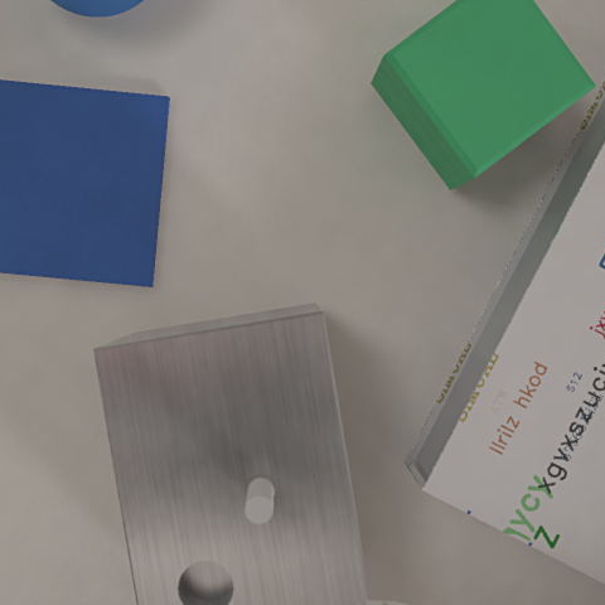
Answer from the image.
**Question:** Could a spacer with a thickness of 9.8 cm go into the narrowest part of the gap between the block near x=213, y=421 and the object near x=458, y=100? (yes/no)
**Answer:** No

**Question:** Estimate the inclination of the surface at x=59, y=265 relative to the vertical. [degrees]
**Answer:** 90

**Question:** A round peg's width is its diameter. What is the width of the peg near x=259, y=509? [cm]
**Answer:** 0.5

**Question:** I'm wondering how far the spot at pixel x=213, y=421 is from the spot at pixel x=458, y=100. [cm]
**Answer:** 8.9

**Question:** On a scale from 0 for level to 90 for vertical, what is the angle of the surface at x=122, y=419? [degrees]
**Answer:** 0

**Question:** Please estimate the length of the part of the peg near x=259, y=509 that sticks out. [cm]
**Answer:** 1.5

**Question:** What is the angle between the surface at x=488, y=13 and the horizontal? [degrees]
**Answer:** 0

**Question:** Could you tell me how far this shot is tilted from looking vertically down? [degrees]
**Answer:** 2

